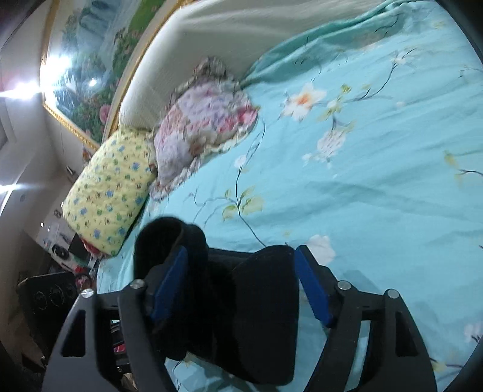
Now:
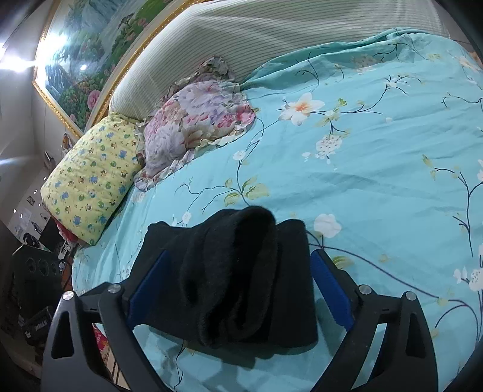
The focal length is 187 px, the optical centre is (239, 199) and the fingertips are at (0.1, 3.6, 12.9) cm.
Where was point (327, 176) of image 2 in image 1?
[326, 186]
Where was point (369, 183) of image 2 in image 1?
[375, 195]
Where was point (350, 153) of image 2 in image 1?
[354, 152]
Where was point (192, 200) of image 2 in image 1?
[196, 212]
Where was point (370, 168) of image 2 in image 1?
[377, 173]
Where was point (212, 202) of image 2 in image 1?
[213, 215]
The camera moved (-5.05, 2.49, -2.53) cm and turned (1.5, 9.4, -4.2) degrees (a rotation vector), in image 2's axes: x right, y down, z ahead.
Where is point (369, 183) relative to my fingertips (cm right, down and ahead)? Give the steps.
Same point in image 1: (375, 195)
Lens distortion: too large to triangulate
Depth ≈ 17.0 cm
Right of the camera ≈ 14.4 cm
Down from the camera ≈ -1.8 cm
Offset = (right, down, depth) - fingertips = (14.4, -1.8, 17.0) - (0.1, 3.6, 12.9) = (14.3, -5.4, 4.1) cm
Would the fingertips close on that exact spot? no
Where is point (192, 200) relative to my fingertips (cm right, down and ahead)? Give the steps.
Same point in image 1: (196, 212)
Lens distortion: small
With the camera's turn undone = (196, 212) rotated by (-1.5, -9.4, 4.2) degrees = (161, 213)
Disparity in x = 161 - 192 = -31 px
Pixels from centre = 161 - 239 = -78 px
Depth = (focal length * move right - pixels from centre * move ahead) / disparity = (187 * (-5.05) - (-78) * (-2.53)) / (-31) = (-944.35 - 197.34) / (-31) = -1141.69 / (-31) = 36.8 cm
Right of the camera ≈ -9.5 cm
Down from the camera ≈ 0.2 cm
Offset = (right, down, depth) - fingertips = (-9.5, 0.2, 36.8) - (0.1, 3.6, 12.9) = (-9.6, -3.4, 23.9) cm
Would the fingertips close on that exact spot? no
